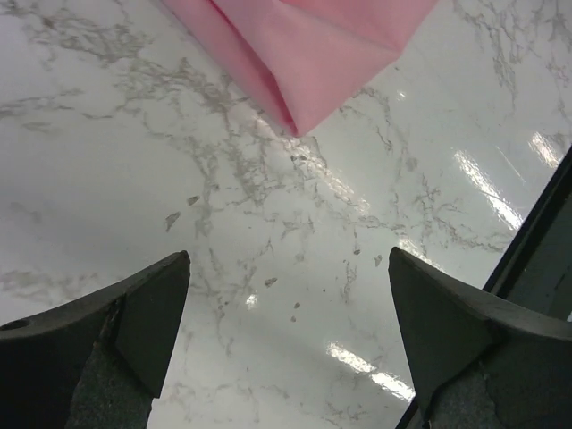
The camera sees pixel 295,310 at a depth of 29.7 cm.
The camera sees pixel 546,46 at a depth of 36.3 cm.
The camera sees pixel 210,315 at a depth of 27.0 cm.
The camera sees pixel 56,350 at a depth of 6.7 cm.
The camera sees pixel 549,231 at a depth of 40.7 cm.
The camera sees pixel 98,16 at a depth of 21.5 cm.
